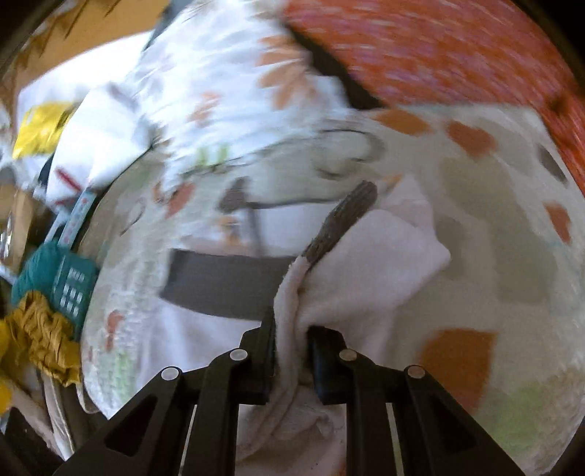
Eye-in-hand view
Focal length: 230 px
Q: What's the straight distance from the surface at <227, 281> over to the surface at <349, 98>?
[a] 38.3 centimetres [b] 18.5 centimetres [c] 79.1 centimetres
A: a
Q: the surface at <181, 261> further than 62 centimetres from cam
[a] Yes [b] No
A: b
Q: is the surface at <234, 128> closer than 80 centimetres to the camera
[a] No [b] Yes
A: b
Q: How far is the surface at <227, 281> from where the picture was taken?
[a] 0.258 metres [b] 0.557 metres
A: a
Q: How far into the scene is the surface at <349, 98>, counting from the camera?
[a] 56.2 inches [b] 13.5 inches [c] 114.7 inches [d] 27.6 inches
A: b
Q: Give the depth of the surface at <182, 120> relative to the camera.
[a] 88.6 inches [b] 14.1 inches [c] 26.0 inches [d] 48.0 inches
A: b
